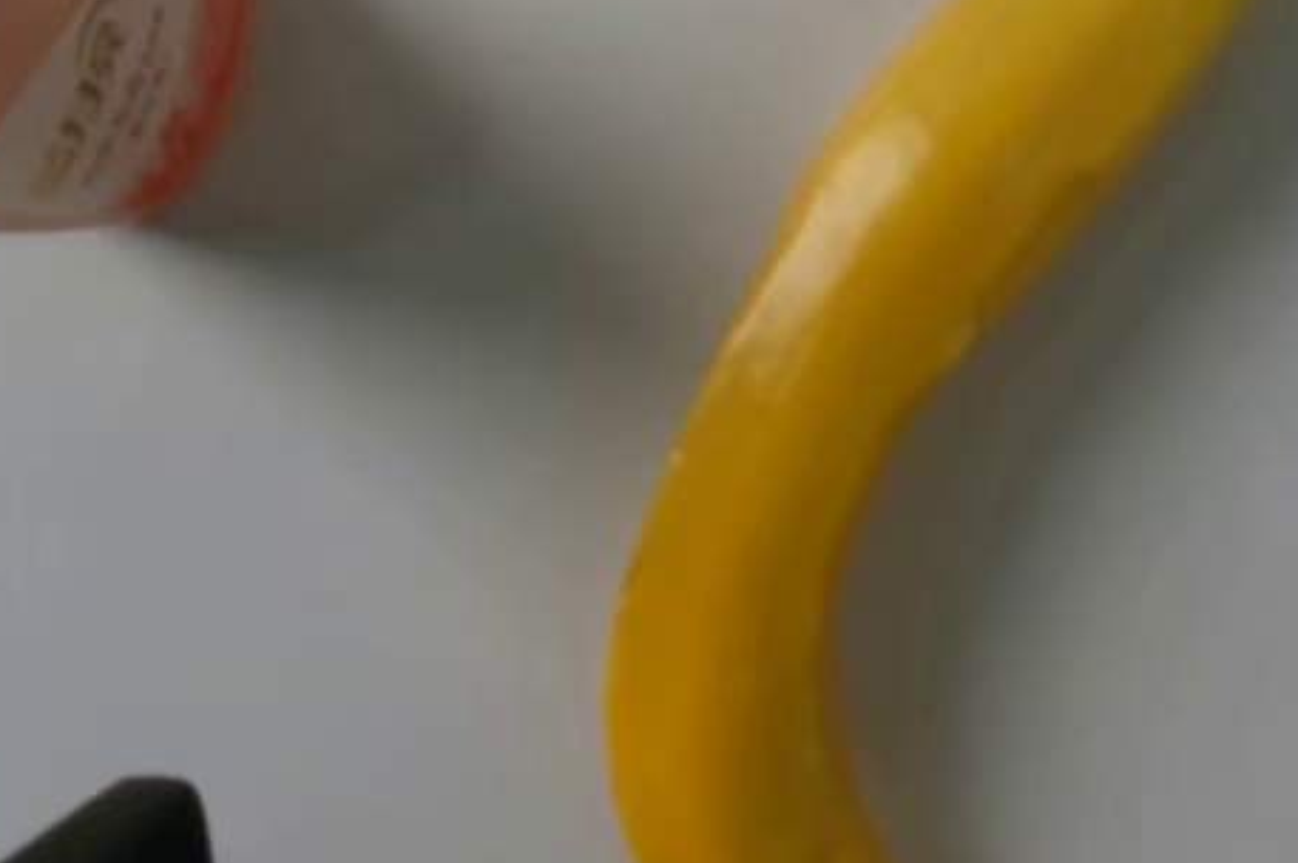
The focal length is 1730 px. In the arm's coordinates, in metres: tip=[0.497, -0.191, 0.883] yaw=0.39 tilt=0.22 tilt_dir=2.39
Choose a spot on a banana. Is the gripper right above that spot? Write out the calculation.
Banana: at (853, 498)
Where the gripper would land: (902, 424)
Gap right in the image ≈ -0.008 m
Gap up in the image ≈ -0.011 m
Image right, in the arm's axes = (cos(yaw), sin(yaw)) = (cos(0.39), sin(0.39)) = (0.925, 0.380)
Image up, in the arm's axes = (-sin(yaw), cos(yaw)) = (-0.380, 0.925)
Move = gap right × image right + gap up × image up = -0.008 × (0.925, 0.380) + (-0.011) × (-0.380, 0.925) = (-0.003, -0.013) m
New position = tip + move = (0.497, -0.191) + (-0.003, -0.013) = (0.494, -0.204) m
Distance to move = √((-0.003)² + (-0.013)²) = 0.013 m
Lined up (within 0.02 m)? 0.013 < 0.02, so yes
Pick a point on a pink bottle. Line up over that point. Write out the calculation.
Pink bottle: at (61, 35)
Where the gripper would land: (902, 424)
Gap right in the image ≈ -0.103 m
Gap up in the image ≈ 0.053 m
Image right, in the arm's axes = (cos(yaw), sin(yaw)) = (cos(0.39), sin(0.39)) = (0.925, 0.380)
Image up, in the arm's axes = (-sin(yaw), cos(yaw)) = (-0.380, 0.925)
Move = gap right × image right + gap up × image up = -0.103 × (0.925, 0.380) + 0.053 × (-0.380, 0.925) = (-0.115, 0.010) m
New position = tip + move = (0.497, -0.191) + (-0.115, 0.010) = (0.382, -0.181) m
Distance to move = √((-0.115)² + 0.010²) = 0.115 m
Lined up before the move (within 0.02 m)? 0.115 ≥ 0.02, so no
